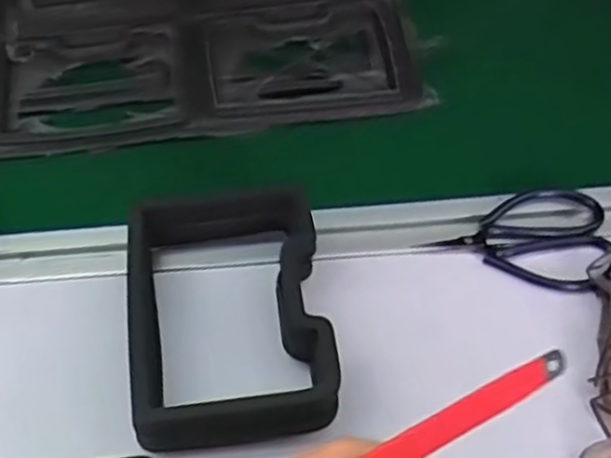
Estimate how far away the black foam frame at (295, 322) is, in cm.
41.4
